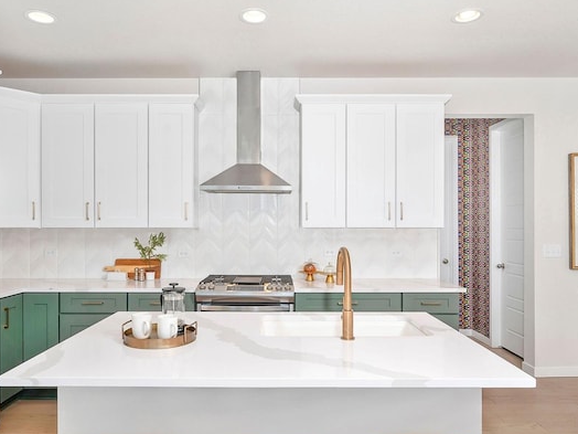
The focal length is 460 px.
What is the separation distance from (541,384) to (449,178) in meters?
2.41

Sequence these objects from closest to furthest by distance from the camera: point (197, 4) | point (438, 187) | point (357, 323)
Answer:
point (357, 323), point (197, 4), point (438, 187)

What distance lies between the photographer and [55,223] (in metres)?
3.66

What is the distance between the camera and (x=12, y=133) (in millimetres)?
3526

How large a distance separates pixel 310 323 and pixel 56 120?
9.00 feet

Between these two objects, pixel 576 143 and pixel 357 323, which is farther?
pixel 576 143

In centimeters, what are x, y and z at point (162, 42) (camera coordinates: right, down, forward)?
(-88, -122, 322)

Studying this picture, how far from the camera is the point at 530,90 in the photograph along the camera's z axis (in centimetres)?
411

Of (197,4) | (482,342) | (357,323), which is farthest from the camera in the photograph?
(482,342)

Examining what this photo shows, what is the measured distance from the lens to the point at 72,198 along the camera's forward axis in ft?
12.0

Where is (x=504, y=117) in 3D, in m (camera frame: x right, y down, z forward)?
(1.92, -0.88, 4.18)

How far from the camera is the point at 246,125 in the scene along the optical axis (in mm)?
3895

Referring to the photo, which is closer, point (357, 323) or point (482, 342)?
point (357, 323)

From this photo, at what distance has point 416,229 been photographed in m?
4.11

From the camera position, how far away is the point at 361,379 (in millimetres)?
1386

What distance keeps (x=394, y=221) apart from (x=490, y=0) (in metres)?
1.68

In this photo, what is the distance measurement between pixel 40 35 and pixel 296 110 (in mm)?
2014

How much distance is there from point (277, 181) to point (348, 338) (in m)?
1.95

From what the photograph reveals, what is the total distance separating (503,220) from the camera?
4.97m

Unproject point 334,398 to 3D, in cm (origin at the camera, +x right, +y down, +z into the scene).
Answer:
(16, 65, 168)

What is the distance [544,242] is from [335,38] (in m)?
2.57

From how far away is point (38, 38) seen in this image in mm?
3132
